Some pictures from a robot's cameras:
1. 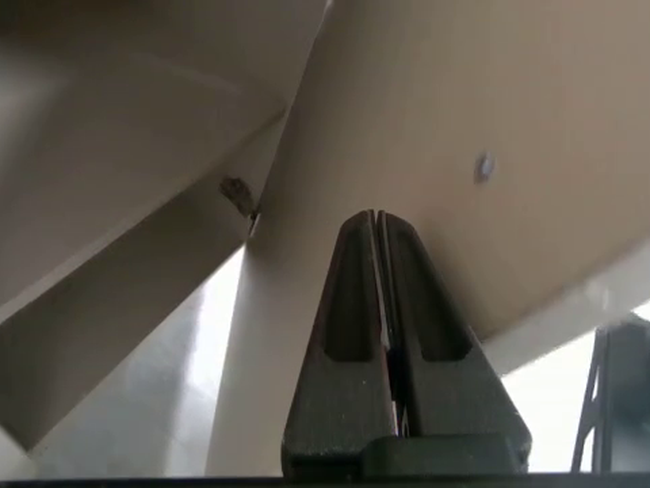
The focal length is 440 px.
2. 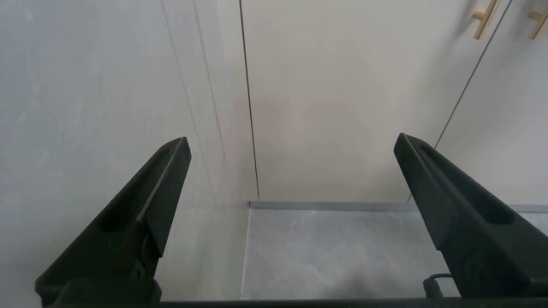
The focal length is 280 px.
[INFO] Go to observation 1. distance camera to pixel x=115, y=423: 67.7 centimeters
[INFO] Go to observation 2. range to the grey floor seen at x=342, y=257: 81.0 centimeters
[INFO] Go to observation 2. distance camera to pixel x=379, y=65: 52.1 centimeters
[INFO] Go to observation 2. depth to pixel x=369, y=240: 84.0 centimeters
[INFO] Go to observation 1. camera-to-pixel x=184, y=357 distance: 76.9 centimeters
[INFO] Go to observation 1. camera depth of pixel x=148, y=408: 70.6 centimeters
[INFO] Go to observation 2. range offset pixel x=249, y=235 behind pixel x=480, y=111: 25.9 centimeters
